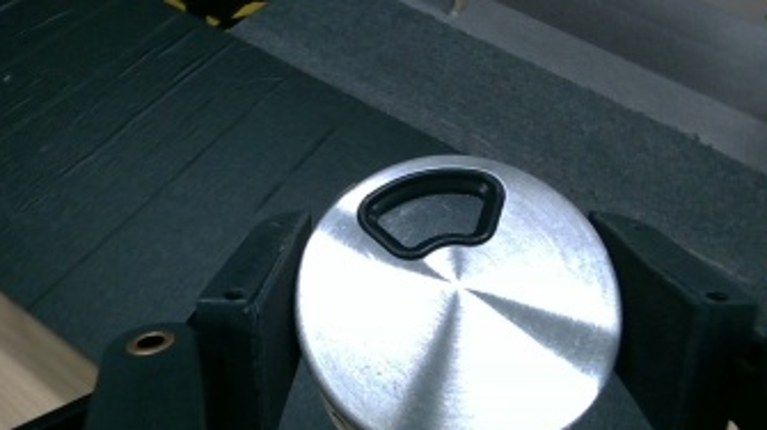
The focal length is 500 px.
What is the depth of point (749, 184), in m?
1.599
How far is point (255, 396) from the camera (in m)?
0.075
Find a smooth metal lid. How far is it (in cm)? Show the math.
Location: (461, 335)
Opposite edges: (298, 311), (619, 311)
Size in the image = 619 − 298 = 321 px
Physical size ≈ 5.3 cm
Depth = focal length × physical size / size in the image = 500 × 5.3 / 321 = 8.3 cm
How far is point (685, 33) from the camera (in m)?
1.992
